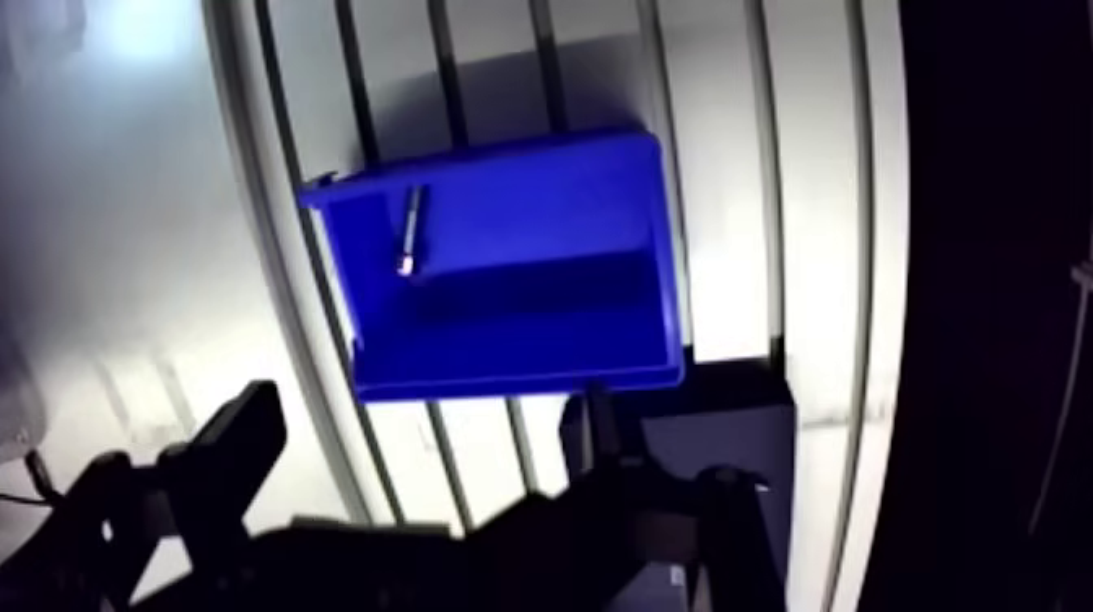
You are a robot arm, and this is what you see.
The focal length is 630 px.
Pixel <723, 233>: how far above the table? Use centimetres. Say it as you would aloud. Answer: zero centimetres
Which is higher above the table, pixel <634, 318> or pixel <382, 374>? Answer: pixel <382, 374>
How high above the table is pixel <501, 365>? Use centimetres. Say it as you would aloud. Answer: six centimetres
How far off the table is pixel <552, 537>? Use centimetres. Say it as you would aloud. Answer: twenty-two centimetres
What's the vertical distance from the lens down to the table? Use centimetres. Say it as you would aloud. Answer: thirty centimetres
